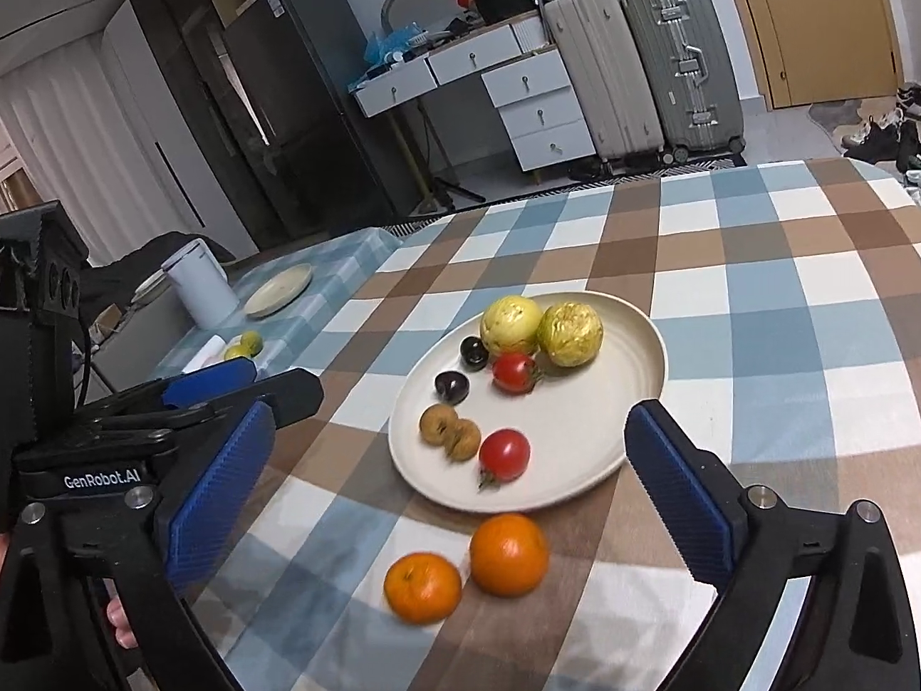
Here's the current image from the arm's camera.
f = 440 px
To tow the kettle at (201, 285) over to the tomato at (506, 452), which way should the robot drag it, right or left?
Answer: right
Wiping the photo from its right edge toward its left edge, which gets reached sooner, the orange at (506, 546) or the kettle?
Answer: the orange
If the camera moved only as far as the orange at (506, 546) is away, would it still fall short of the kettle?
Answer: yes
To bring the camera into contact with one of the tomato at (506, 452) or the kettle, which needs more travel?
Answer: the kettle
